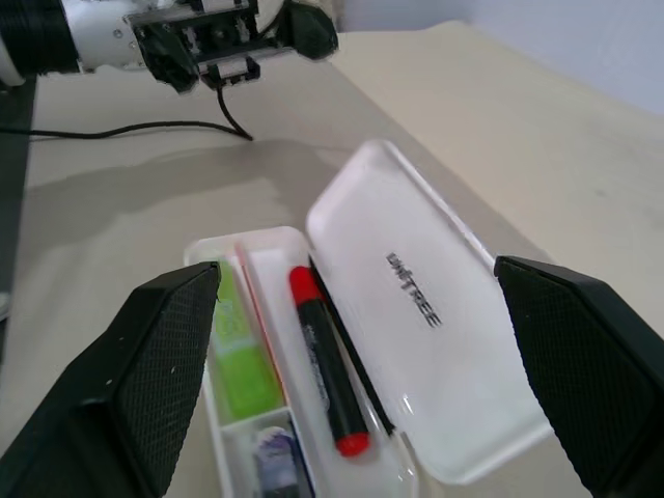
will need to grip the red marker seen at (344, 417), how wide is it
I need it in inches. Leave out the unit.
0.7
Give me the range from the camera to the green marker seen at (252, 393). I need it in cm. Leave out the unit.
22.8
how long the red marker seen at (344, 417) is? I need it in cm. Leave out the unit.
12.6
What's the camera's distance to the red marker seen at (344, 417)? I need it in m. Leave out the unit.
0.216
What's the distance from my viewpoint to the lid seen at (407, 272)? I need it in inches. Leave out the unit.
9.7
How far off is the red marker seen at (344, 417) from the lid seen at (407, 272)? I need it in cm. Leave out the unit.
9.0
